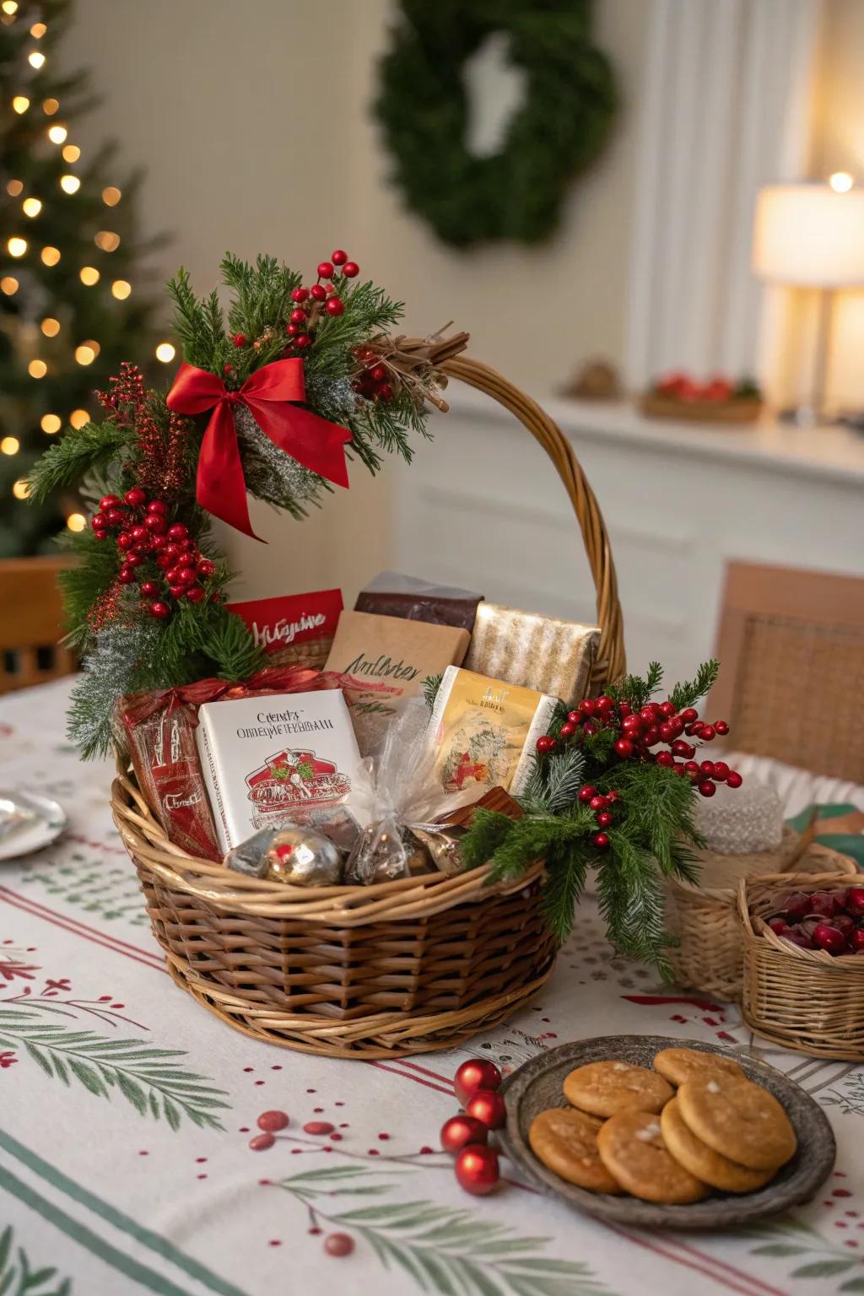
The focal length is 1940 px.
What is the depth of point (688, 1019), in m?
1.270
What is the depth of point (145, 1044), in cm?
121.5
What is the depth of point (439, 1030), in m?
1.222
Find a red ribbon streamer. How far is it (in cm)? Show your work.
Position in the image: (270, 420)
Edges: (169, 408), (348, 440)
Size in the image = sqrt((348 - 169)^2 + (440 - 408)^2) = 182 px
Actual size ≈ 12.5 cm
Distance from the camera = focal length * actual size / size in the image = 1940 * 12.5 / 182 = 133.2 cm
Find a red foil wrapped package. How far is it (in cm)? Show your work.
Position in the image: (179, 749)
Edges: (148, 804), (270, 666)
Size in the image = sqrt((270 - 148)^2 + (804 - 666)^2) = 184 px
Actual size ≈ 12.1 cm
Distance from the camera = focal length * actual size / size in the image = 1940 * 12.1 / 184 = 127.6 cm
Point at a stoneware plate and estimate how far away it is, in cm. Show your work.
Position in the image: (649, 1215)
Edges: (507, 1103), (830, 1170)
Size in the image = sqrt((830 - 507)^2 + (1170 - 1103)^2) = 330 px
Actual size ≈ 18.6 cm
Distance from the camera = focal length * actual size / size in the image = 1940 * 18.6 / 330 = 109.3 cm
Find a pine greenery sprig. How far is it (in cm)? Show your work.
Position in the image: (574, 827)
Edges: (564, 938), (655, 664)
Size in the image = sqrt((655 - 564)^2 + (938 - 664)^2) = 289 px
Actual size ≈ 18.2 cm
Distance from the camera = focal length * actual size / size in the image = 1940 * 18.2 / 289 = 122.2 cm
